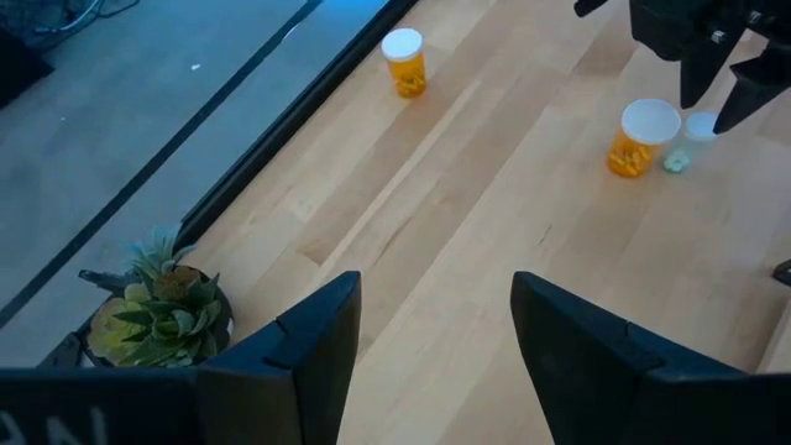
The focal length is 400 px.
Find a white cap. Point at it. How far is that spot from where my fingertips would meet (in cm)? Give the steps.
Where the fingertips would meet: pixel (436, 295), depth ≈ 11.0 cm
White cap: pixel (402, 43), depth ≈ 43.9 cm
Forward = object depth - fingertip depth = 43.9 - 11.0 = 32.9 cm
Right of the fingertips ≈ -0.7 cm
Down from the fingertips ≈ -21.9 cm
Straight-line distance = sqrt(forward^2 + right^2 + down^2) = sqrt(32.9^2 + (-0.7)^2 + (-21.9)^2) = 39.5 cm
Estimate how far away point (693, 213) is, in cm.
36.8
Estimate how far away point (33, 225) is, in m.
1.740
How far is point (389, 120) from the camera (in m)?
0.482
